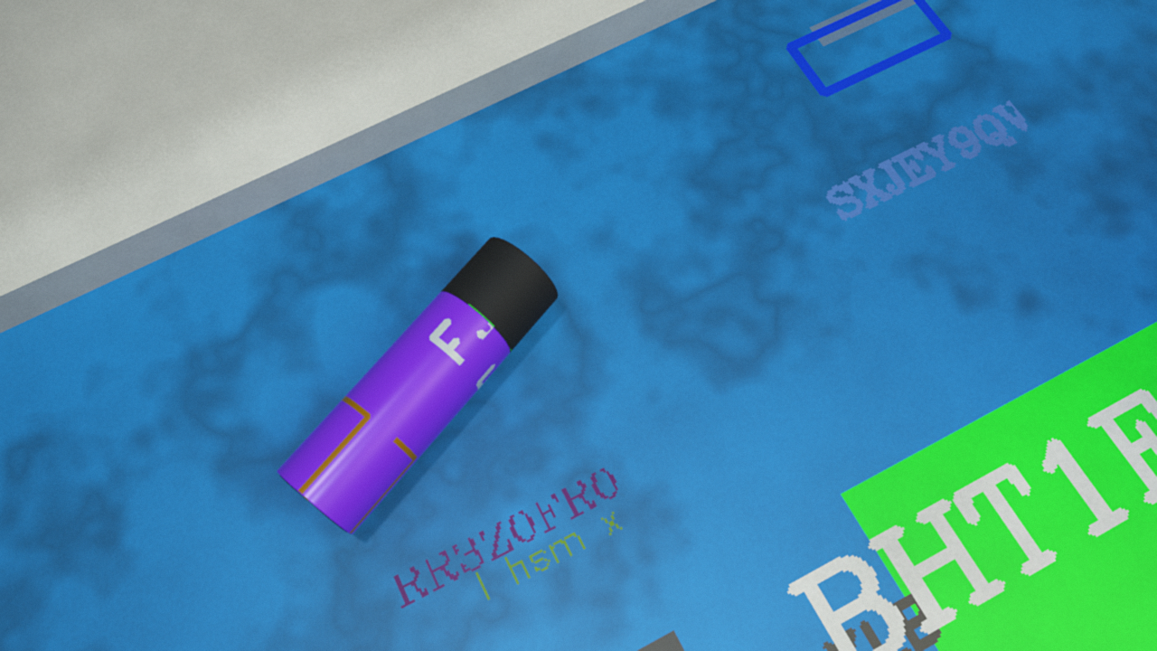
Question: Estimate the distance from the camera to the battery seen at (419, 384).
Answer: around 7.9 inches

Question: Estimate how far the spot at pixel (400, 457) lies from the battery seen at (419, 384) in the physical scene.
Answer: around 0.6 inches

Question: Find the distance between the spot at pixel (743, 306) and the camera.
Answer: around 9.0 inches

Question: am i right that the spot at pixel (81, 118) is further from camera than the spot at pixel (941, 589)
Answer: yes

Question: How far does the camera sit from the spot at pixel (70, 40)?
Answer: around 9.7 inches

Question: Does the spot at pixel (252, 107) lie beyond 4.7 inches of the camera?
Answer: yes

